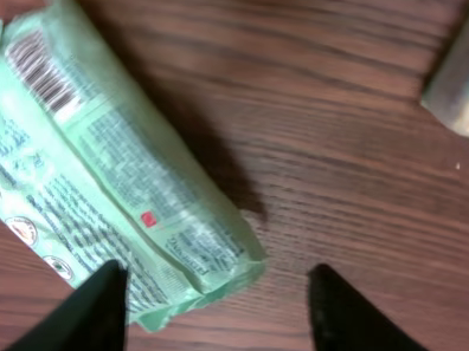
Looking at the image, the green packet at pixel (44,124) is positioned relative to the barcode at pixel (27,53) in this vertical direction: down.
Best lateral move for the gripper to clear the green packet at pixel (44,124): right.
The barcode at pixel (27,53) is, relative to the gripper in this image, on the left.
